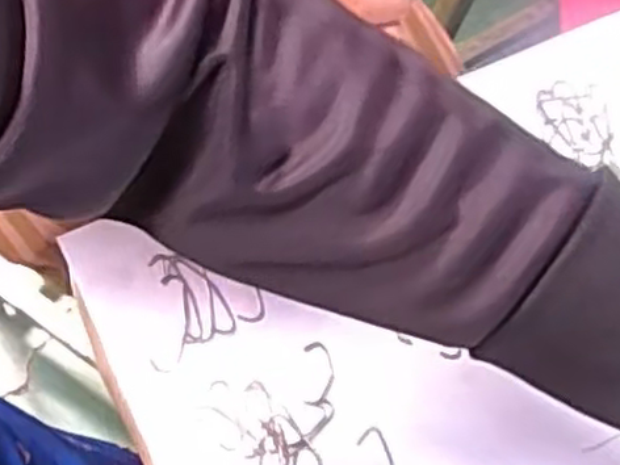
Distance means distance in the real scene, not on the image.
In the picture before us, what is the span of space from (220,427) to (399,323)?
16.7cm

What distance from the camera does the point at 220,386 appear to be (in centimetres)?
42.4

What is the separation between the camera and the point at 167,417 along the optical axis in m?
0.42

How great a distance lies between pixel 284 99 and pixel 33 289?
100.1 centimetres

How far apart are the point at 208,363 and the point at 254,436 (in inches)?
1.62

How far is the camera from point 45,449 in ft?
1.78

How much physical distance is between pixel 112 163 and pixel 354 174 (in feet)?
0.21

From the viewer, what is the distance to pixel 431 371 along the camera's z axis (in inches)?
17.35

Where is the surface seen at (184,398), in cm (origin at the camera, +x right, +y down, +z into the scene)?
(-5.9, 7.7, 42.1)

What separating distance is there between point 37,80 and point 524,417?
310mm

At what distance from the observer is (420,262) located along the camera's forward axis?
0.851ft

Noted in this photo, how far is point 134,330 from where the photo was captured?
43.2 cm

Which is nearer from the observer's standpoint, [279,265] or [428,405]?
[279,265]

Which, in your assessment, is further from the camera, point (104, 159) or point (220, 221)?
point (220, 221)

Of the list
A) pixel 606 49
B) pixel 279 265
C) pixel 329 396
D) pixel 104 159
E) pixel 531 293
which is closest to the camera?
pixel 104 159

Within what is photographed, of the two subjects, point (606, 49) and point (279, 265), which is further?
point (606, 49)

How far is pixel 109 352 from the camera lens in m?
0.43

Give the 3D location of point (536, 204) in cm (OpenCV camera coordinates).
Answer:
(6.2, -0.8, 25.4)

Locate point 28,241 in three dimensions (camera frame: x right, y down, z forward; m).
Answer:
(-0.168, 0.005, 0.532)

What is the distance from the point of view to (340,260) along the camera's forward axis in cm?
26.9

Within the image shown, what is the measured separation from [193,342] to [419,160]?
0.701ft

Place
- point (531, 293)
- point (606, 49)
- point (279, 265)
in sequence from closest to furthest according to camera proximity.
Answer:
point (531, 293)
point (279, 265)
point (606, 49)

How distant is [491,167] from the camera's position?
0.827 ft
